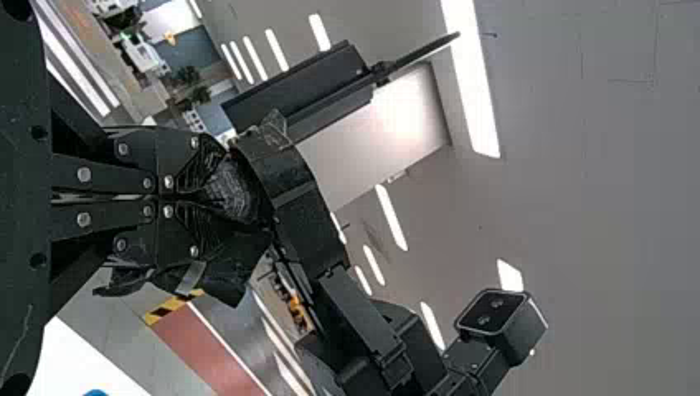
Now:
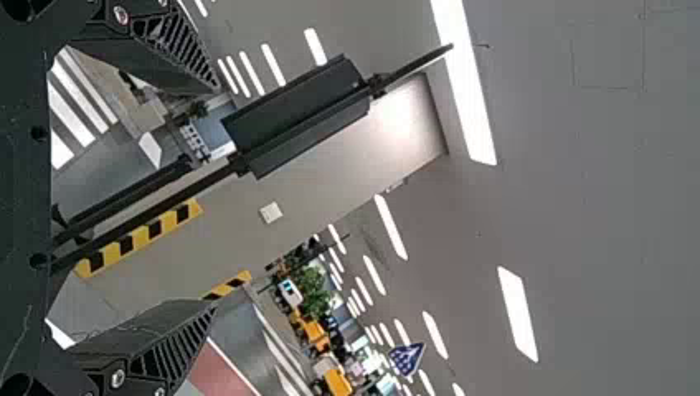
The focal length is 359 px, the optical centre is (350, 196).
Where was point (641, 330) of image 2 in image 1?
[638, 326]
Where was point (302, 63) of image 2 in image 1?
[306, 49]
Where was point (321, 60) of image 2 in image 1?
[324, 46]
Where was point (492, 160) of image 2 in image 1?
[496, 153]
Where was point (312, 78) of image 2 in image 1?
[316, 63]
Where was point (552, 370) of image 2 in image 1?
[547, 363]
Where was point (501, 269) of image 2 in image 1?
[500, 262]
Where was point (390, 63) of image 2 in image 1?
[395, 49]
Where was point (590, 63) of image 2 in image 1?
[599, 54]
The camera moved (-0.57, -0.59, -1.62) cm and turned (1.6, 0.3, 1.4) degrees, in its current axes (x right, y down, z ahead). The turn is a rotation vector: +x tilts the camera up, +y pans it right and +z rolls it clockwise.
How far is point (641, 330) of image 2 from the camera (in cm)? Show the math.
Same point in image 1: (638, 326)
Lens distortion: small
Corrected for the turn = (638, 326) rotated by (-1.6, -0.3, -1.4) degrees = (641, 330)
Shift in x = 641 - 641 = 0 px, too small to triangulate
Estimated depth ≈ 208.9 cm
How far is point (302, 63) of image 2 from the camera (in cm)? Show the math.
Same point in image 1: (306, 49)
Lens distortion: small
Corrected for the turn = (306, 49) rotated by (-1.6, -0.3, -1.4) degrees = (301, 62)
Shift in x = 301 - 302 = -1 px, too small to triangulate
Estimated depth ≈ 508.4 cm
